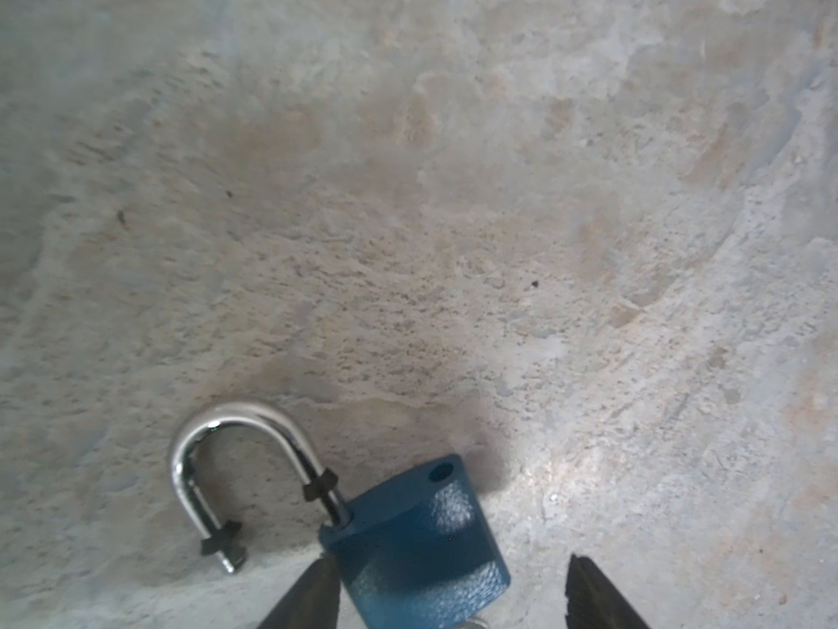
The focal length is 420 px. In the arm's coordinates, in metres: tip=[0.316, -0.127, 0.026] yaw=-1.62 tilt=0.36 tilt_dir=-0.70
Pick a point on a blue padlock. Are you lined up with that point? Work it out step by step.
Blue padlock: at (420, 563)
Where the gripper would land: (443, 561)
Gap right in the picture: about -0.006 m
Gap up in the picture: about 0.001 m
Picture right, in the arm's axes = (cos(yaw), sin(yaw)) = (cos(-1.62), sin(-1.62)) = (-0.049, -0.999)
Picture up, in the arm's axes = (-sin(yaw), cos(yaw)) = (0.999, -0.049)
Move = gap right * picture right + gap up * picture up = -0.006 * (-0.049, -0.999) + 0.001 * (0.999, -0.049) = (0.001, 0.006) m
Target = tip + move = (0.316, -0.127) + (0.001, 0.006) = (0.317, -0.121) m
Length of the move = sqrt(0.001^2 + 0.006^2) = 0.006 m
Lined up (within 0.02 m)? 0.006 < 0.02, so yes
